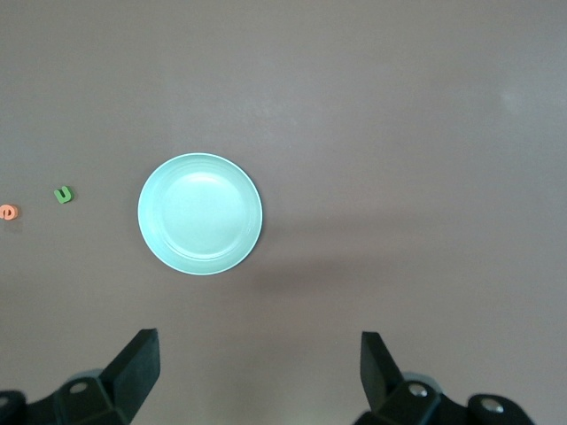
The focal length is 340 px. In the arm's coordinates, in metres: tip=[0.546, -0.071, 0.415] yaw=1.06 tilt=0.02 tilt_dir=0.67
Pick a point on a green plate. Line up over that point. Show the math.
Green plate: at (200, 215)
Spot straight below the gripper: (273, 219)
Error right in the picture ≈ -0.120 m
Error up in the picture ≈ 0.009 m
Picture right, in the arm's axes = (cos(yaw), sin(yaw)) = (cos(1.06), sin(1.06)) = (0.489, 0.872)
Picture up, in the arm's axes = (-sin(yaw), cos(yaw)) = (-0.872, 0.489)
Move = error right * picture right + error up * picture up = -0.120 * (0.489, 0.872) + 0.009 * (-0.872, 0.489) = (-0.067, -0.100) m
Goal = tip + move = (0.546, -0.071) + (-0.067, -0.100) = (0.479, -0.171) m
Length of the move = sqrt((-0.067)^2 + (-0.100)^2) = 0.120 m
Already lined up (within 0.02 m)? 0.120 >= 0.02, so no
